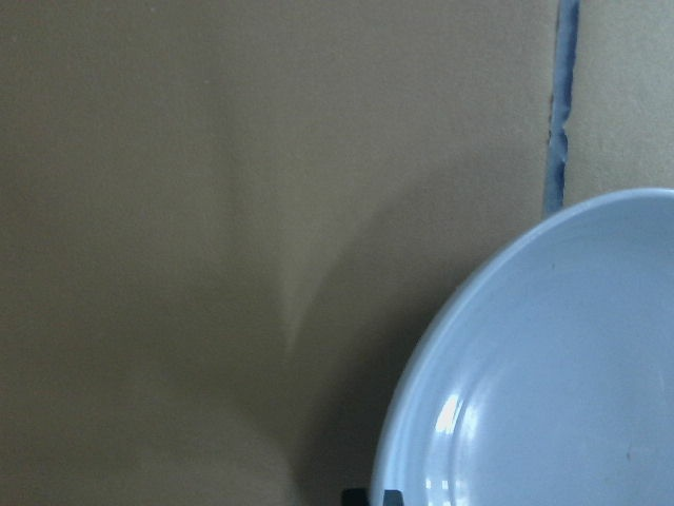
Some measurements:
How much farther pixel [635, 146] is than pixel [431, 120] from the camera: 1.3 inches.
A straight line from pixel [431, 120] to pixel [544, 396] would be 4.3 inches long.
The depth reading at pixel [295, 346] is 6.4 inches.
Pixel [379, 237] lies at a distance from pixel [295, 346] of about 1.8 inches.
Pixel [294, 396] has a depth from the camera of 6.4 inches.
